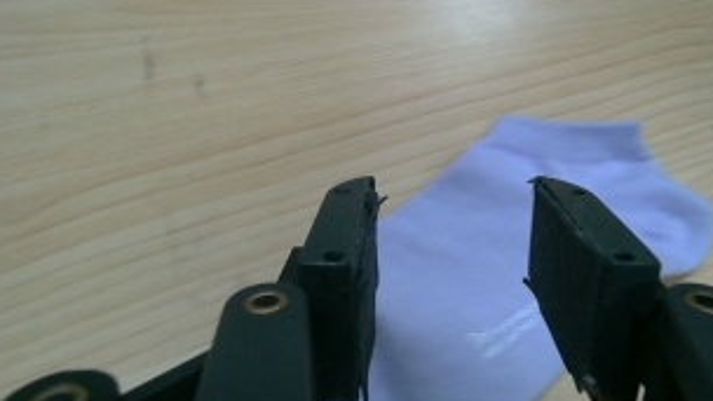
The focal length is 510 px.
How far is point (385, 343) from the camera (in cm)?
16.2
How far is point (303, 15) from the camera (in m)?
0.259
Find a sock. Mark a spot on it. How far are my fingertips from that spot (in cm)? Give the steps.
Where the fingertips would meet: at (444, 224), depth ≈ 11.4 cm
Sock: at (467, 362), depth ≈ 16.2 cm
Forward = object depth - fingertip depth = 16.2 - 11.4 = 4.8 cm
Right of the fingertips ≈ 1.2 cm
Down from the fingertips ≈ 4.7 cm
Distance = √(forward² + right² + down²) = √(4.8² + 1.2² + 4.7²) = 6.8 cm
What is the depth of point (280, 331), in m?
0.063
